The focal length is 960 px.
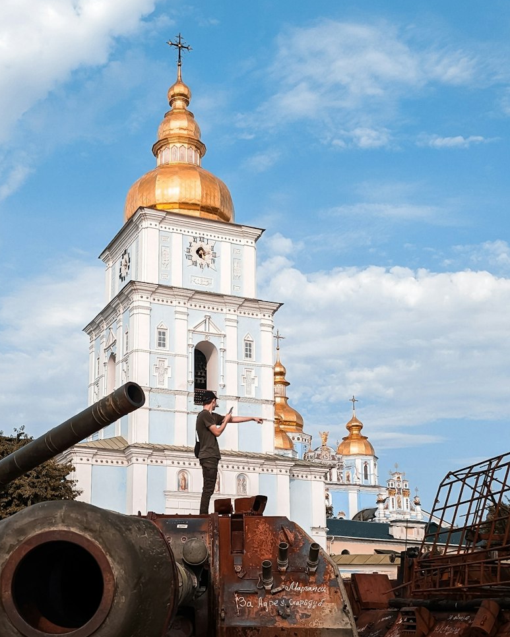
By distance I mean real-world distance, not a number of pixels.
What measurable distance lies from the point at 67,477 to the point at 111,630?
36.0 m

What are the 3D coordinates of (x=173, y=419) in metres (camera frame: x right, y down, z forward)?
(-3.45, 4.30, 40.64)

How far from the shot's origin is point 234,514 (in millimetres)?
7740

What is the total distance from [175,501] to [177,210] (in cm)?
1354

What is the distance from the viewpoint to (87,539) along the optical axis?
144 inches

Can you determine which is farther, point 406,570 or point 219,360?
point 219,360

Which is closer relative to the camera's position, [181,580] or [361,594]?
[181,580]

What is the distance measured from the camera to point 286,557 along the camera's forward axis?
7.36 metres

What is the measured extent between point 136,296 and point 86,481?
807 centimetres

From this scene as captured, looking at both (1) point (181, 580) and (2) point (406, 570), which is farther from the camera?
(2) point (406, 570)

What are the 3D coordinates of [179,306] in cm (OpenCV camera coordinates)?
(-334, -51, 4205)

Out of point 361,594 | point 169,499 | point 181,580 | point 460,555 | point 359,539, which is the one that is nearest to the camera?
point 181,580

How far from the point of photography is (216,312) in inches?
1690

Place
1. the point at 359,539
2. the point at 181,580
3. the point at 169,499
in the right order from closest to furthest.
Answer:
the point at 181,580
the point at 169,499
the point at 359,539

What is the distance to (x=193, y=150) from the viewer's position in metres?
46.9

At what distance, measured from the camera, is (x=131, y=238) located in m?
43.7

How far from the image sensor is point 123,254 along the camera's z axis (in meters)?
44.9

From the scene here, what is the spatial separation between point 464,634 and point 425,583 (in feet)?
11.1

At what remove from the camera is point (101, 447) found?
3941 centimetres

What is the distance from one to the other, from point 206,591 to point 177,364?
34.2 m

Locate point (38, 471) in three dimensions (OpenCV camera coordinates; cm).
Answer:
(-709, 503, 3140)

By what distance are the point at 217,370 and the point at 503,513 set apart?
2035 centimetres

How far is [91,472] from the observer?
38950mm
